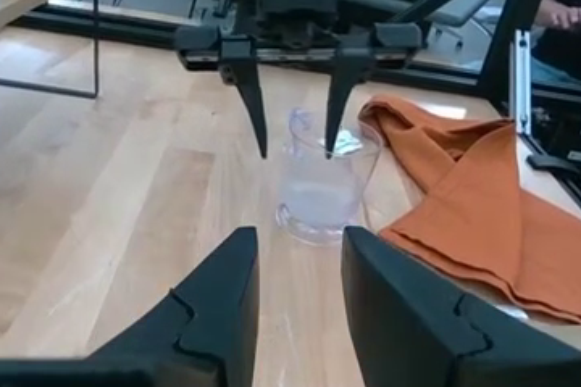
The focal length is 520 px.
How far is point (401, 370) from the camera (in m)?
0.075
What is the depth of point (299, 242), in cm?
41.0
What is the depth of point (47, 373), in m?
0.035
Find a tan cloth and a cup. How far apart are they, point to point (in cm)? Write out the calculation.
Tan cloth: at (496, 237), depth ≈ 42.8 cm
Cup: at (323, 183), depth ≈ 39.8 cm
Difference across the image ≈ 15.4 cm
Depth difference = 42.8 - 39.8 = 3.0 cm
Total distance = √(difference across the image² + depth difference²) = √(15.4² + 3.0²) = 15.7 cm
